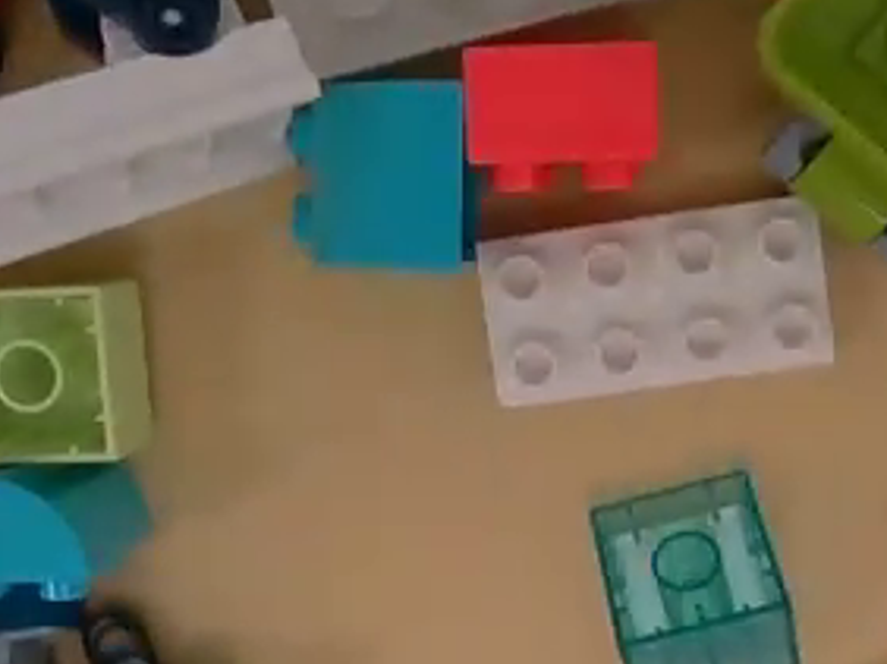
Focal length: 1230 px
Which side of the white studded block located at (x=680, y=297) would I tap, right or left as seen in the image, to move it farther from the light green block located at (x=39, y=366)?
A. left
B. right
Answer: A.
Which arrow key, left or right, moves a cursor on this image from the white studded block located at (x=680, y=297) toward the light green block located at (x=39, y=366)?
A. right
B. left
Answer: B.
